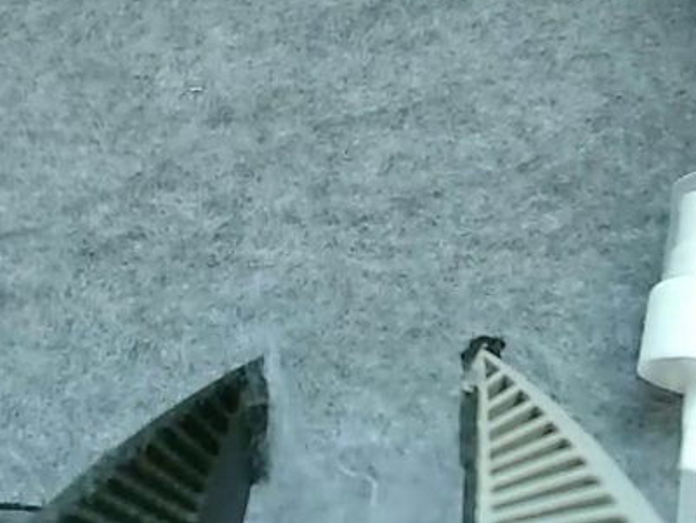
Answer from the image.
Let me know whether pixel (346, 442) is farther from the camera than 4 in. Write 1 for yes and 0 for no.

1

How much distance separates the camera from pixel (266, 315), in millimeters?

about 173 mm

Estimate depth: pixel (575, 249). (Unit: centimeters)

about 17.3 cm

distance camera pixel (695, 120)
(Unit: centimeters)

about 18.2 cm

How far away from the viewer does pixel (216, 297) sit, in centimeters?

about 17.6 cm

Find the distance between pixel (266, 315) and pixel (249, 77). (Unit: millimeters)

about 63 mm

